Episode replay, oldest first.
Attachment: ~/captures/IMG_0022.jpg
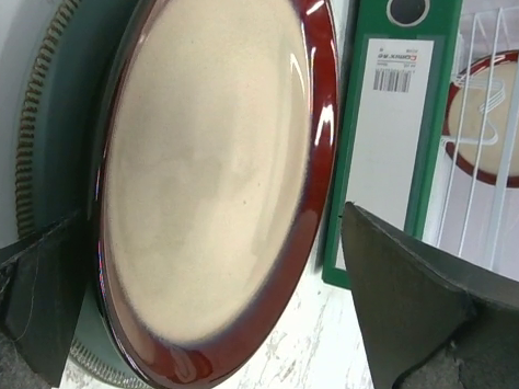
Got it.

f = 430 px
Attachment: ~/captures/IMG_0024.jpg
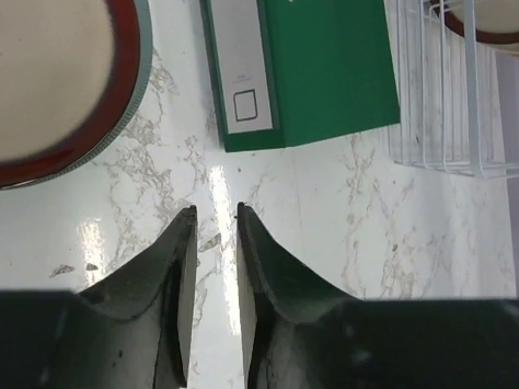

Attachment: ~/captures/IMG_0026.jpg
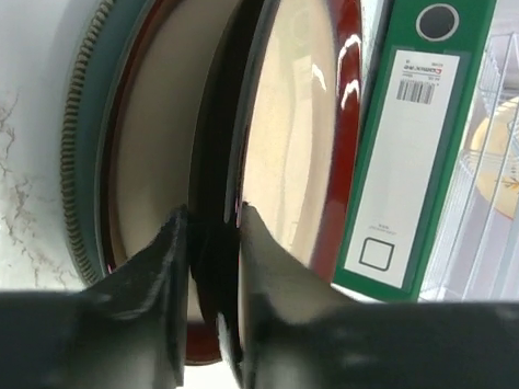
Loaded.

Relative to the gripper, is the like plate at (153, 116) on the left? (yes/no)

Yes.

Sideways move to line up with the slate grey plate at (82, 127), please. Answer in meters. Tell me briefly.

Roughly 0.045 metres to the left.

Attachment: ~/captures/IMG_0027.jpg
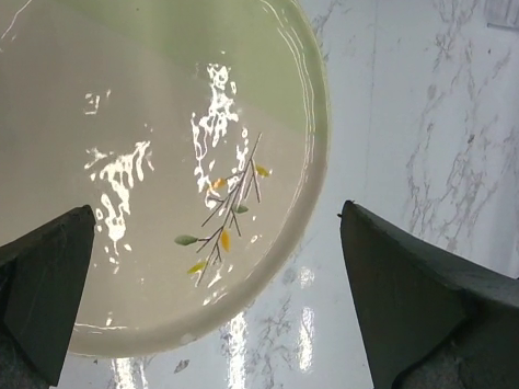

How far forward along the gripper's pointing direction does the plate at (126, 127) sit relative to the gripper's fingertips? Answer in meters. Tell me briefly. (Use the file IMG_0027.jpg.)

0.063 metres forward.

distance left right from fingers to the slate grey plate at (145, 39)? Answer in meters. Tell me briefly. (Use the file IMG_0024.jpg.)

0.053 metres to the left, more or less.

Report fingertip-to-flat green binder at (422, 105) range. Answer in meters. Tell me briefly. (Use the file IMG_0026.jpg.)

Around 0.259 metres, I'd say.

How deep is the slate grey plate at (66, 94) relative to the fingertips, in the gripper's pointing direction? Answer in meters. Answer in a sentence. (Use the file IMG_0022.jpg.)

That'd be 0.017 metres.

